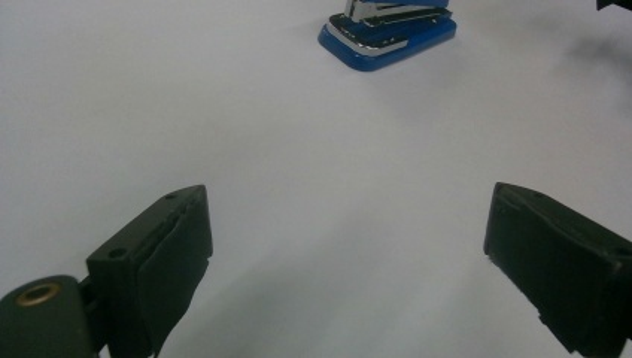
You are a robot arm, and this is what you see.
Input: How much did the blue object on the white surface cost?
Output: The photo can't show what it cost, so I can't tell.
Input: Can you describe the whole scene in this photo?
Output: A blue stapler with silver metal parts sits on a plain white surface near the top edge, partly cut off. Two dark gripper fingers reach in from the lower left and lower right, with empty surface between them. A small piece of something dark is just visible in the top right corner.
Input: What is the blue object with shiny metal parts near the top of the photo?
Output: A stapler
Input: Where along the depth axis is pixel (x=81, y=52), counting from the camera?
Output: 20.3 centimeters
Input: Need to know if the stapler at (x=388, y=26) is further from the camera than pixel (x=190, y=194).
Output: yep
